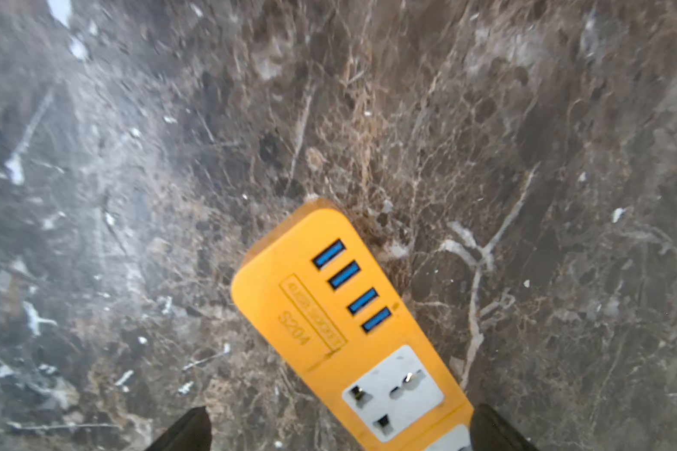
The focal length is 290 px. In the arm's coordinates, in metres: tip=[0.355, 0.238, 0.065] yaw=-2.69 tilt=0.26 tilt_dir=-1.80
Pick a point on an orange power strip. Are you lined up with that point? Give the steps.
Orange power strip: pixel (329, 313)
Spot straight below the gripper: (327, 375)
Gap right in the image ≈ 0.001 m
Gap up in the image ≈ 0.025 m
Image right, in the arm's axes = (cos(yaw), sin(yaw)) = (cos(-2.69), sin(-2.69)) = (-0.900, -0.436)
Image up, in the arm's axes = (-sin(yaw), cos(yaw)) = (0.436, -0.900)
Move = gap right × image right + gap up × image up = 0.001 × (-0.900, -0.436) + 0.025 × (0.436, -0.900) = (0.010, -0.023) m
Target = tip + move = (0.355, 0.238) + (0.010, -0.023) = (0.365, 0.215) m
Distance to move = √(0.010² + (-0.023)²) = 0.025 m
Lined up (within 0.02 m)? 0.025 ≥ 0.02, so no
